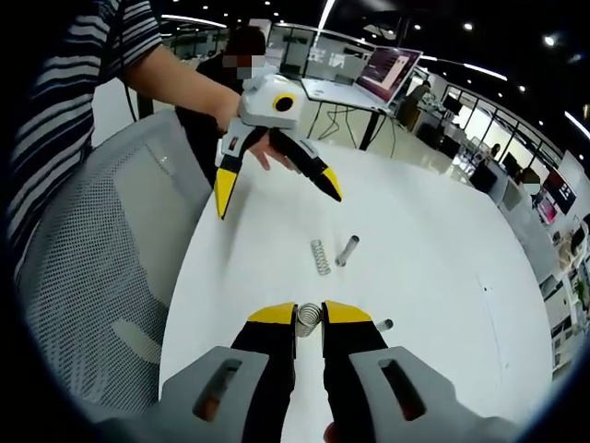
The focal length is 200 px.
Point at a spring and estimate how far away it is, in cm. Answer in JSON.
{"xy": [323, 265], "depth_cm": 26.6}
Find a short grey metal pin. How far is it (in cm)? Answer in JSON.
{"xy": [341, 260], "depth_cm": 26.7}
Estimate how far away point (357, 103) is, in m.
0.492
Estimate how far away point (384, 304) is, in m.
0.239
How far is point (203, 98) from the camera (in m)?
0.231
